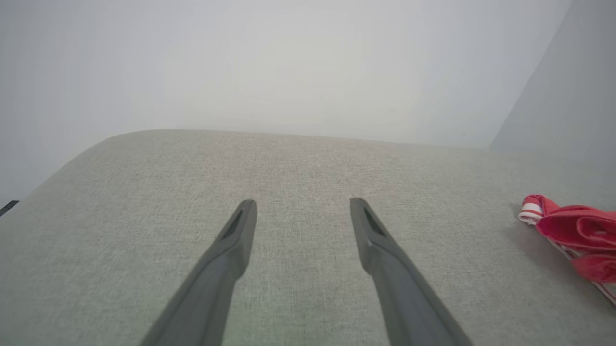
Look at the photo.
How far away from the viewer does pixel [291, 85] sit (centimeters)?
53.3
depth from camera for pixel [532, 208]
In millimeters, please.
242
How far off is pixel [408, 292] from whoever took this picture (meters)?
0.062
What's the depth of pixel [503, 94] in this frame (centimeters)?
57.6
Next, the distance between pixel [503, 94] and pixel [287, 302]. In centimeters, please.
70.7
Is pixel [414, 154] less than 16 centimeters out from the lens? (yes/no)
no
